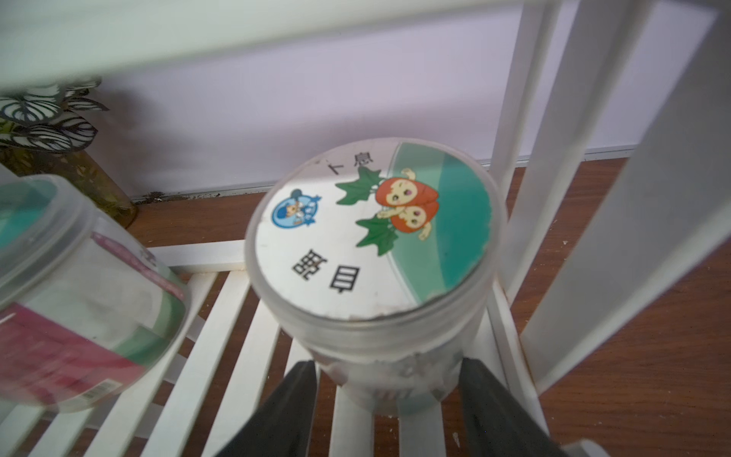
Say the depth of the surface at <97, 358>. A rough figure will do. About 13 centimetres.
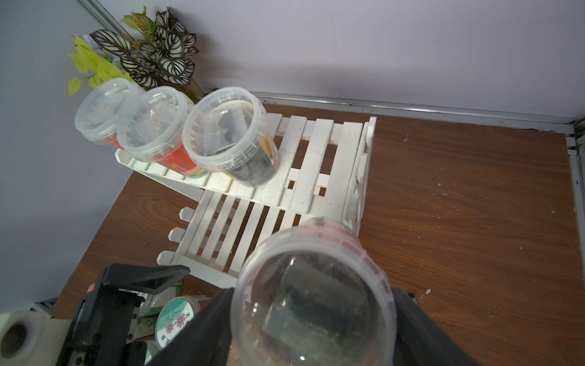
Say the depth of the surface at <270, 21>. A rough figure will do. About 45 centimetres.
